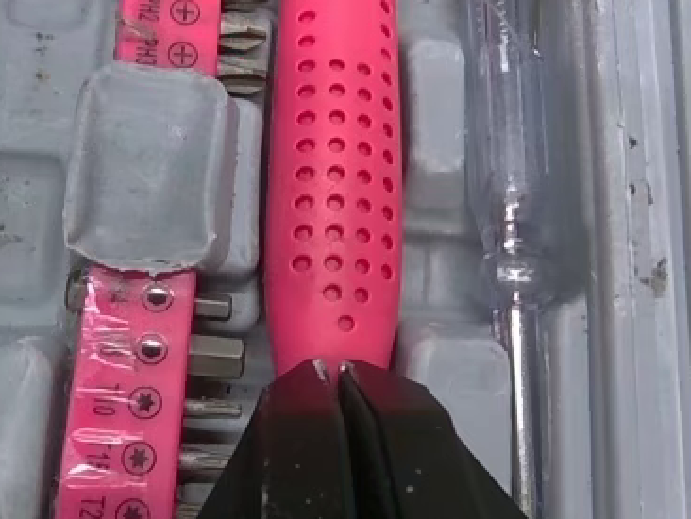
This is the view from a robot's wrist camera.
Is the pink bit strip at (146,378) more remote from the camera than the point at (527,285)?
no
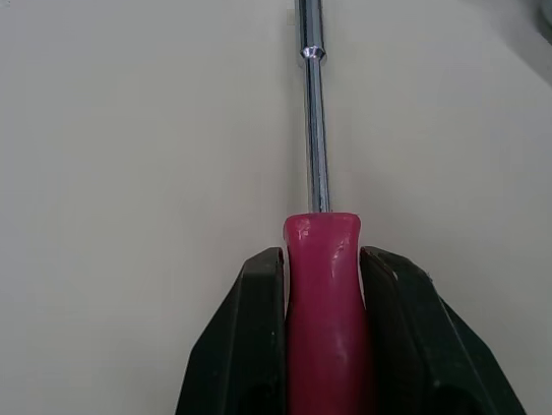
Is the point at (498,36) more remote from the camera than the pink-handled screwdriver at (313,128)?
yes
